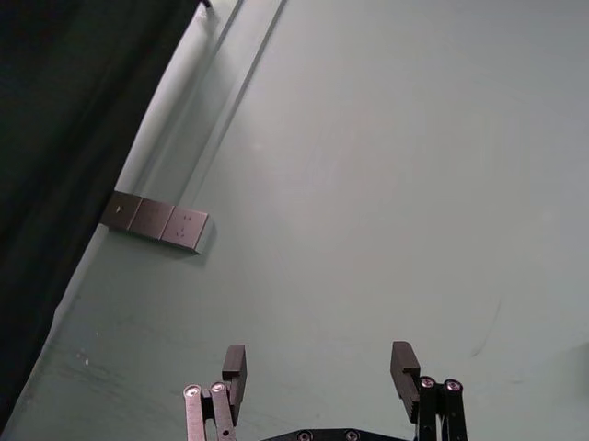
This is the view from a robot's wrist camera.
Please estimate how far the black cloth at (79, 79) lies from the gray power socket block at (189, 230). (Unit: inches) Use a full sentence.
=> The segment joining the black cloth at (79, 79) and the gray power socket block at (189, 230) has a length of 16.2 inches.
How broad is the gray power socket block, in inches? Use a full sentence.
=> Side to side, the width of the gray power socket block is about 3.4 inches.
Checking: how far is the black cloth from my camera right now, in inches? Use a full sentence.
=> Measured from the camera, the black cloth is 31.0 inches away.
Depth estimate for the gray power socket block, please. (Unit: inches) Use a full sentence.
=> The camera sees the gray power socket block at a depth of 31.0 inches.
